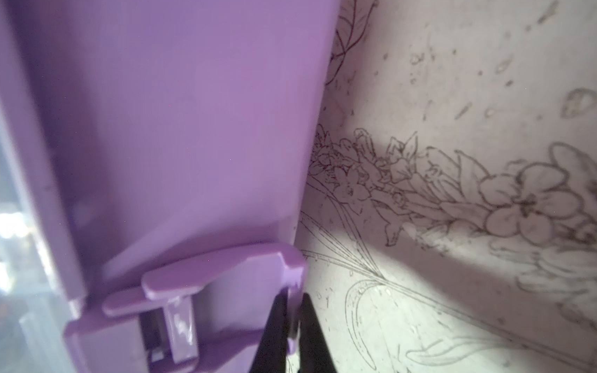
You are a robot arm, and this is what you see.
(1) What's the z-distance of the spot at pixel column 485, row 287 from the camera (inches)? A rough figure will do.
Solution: 3
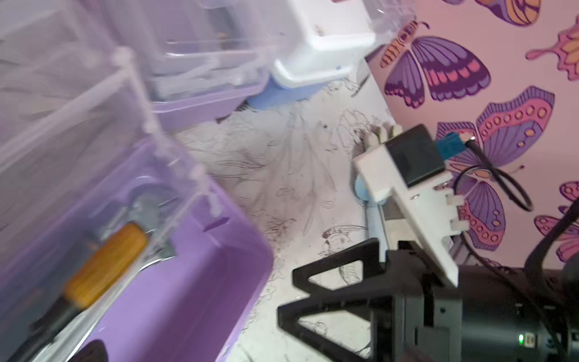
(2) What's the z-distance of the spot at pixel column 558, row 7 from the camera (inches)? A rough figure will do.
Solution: 19
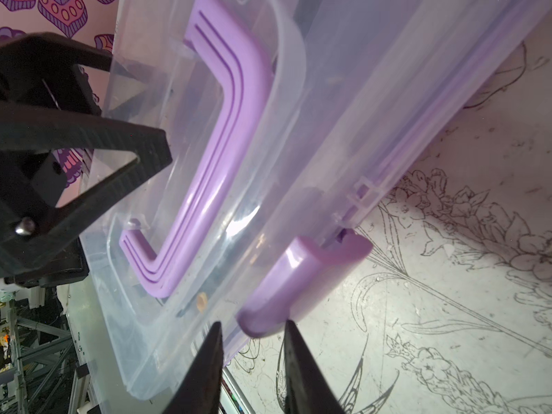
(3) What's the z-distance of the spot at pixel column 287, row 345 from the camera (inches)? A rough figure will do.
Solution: 3
